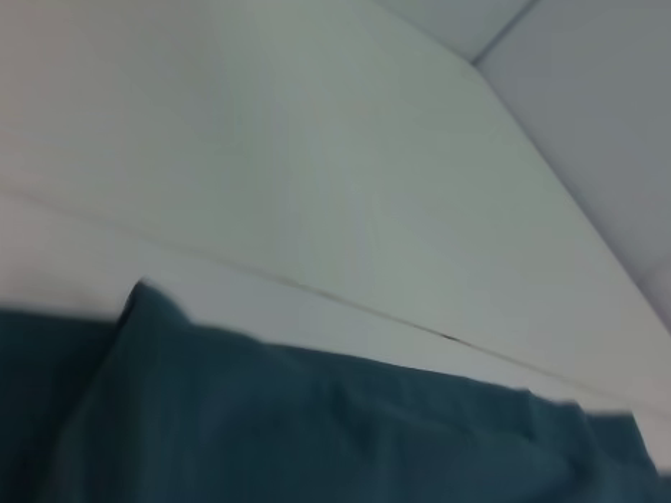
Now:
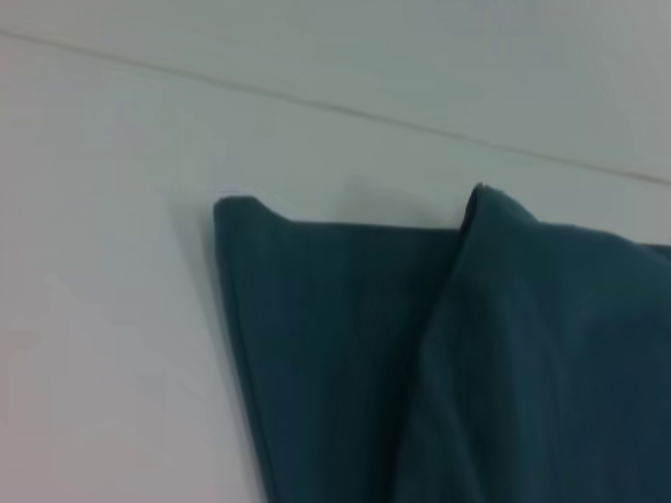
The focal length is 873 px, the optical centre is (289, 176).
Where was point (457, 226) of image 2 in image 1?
[114, 319]
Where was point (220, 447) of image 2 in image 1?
out of view
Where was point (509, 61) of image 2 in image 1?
[189, 168]
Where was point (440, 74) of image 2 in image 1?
[123, 172]
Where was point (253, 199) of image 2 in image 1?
out of view
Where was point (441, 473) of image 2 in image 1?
out of view
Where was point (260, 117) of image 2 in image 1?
out of view
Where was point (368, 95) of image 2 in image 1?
[48, 184]
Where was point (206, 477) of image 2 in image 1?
out of view
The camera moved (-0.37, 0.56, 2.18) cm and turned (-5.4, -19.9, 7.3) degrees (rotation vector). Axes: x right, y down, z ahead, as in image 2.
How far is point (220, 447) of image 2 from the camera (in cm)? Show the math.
Same point in image 1: out of view, so can't triangulate
Depth ≈ 21.8 cm
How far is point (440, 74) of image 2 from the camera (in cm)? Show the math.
Same point in image 1: (123, 172)
Lens distortion: small
With the camera's turn undone = (123, 172) rotated by (5.4, 19.9, -7.3) degrees = (424, 91)
Parallax in y = 91 − 74 = 17 px
Pixels from centre = 91 − 176 = -85 px
Depth = (focal length × move down − pixels from centre × move ahead) / parallax = (873 × 0.56 − (-85) × 2.18) / 17 = (488.88 − (-185.3)) / 17 = 674.18 / 17 = 39.7 cm
